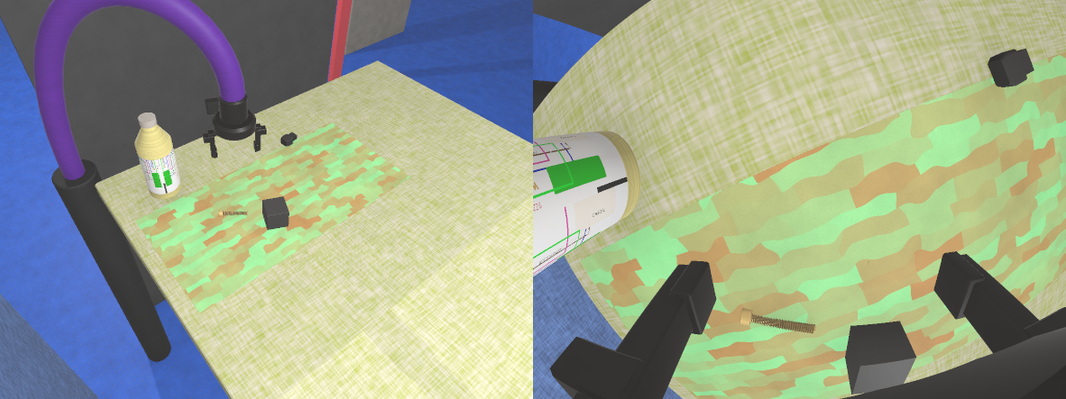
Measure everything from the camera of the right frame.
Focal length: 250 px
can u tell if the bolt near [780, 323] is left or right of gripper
left
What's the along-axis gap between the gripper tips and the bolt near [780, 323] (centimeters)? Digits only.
7.2
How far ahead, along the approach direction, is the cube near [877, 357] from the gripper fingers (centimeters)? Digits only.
4.3
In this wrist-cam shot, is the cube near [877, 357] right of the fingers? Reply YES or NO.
YES
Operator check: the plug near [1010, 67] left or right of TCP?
right
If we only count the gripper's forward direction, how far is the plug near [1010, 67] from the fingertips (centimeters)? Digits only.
6.0
